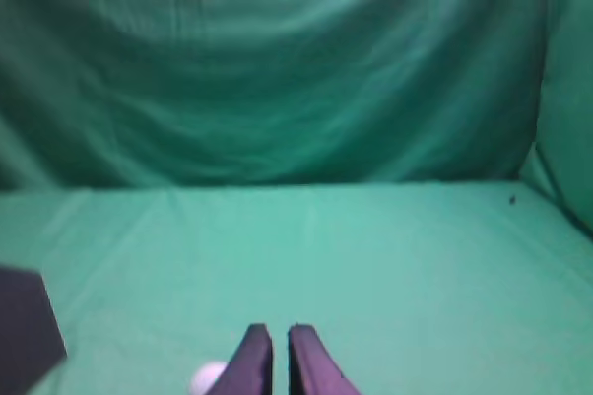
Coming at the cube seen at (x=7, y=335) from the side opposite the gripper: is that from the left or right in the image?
left

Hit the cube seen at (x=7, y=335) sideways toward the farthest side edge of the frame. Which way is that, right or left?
right

